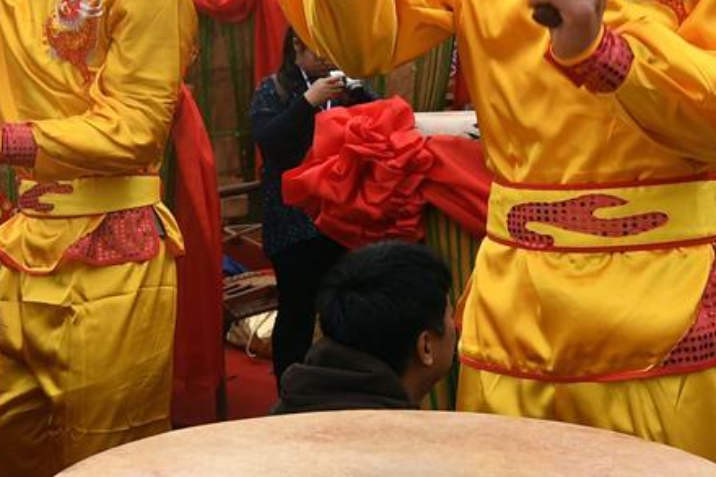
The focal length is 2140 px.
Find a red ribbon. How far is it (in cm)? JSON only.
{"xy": [386, 176], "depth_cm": 337.0}
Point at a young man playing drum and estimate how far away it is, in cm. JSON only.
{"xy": [609, 61], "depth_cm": 220.4}
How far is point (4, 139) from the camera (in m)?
3.07
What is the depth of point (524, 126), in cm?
241.3
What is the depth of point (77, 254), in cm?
325.0
